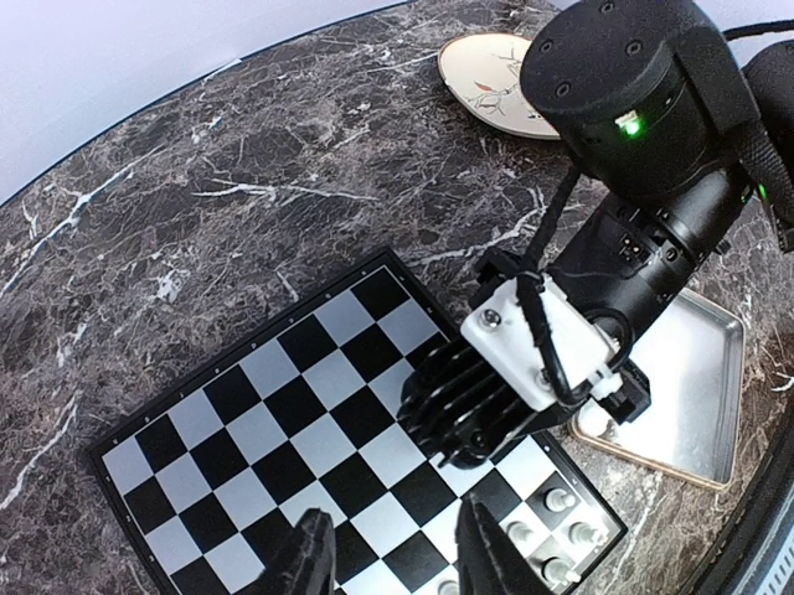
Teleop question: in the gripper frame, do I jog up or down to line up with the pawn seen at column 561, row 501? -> Down
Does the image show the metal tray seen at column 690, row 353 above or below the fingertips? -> Above
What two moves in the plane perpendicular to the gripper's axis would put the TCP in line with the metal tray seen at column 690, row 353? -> Right: 0.269 metres, then down: 0.085 metres
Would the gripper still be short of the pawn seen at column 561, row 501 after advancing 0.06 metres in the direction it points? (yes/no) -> Yes
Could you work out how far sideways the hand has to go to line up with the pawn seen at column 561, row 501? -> Right: 0.111 metres
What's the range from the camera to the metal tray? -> About 0.313 metres
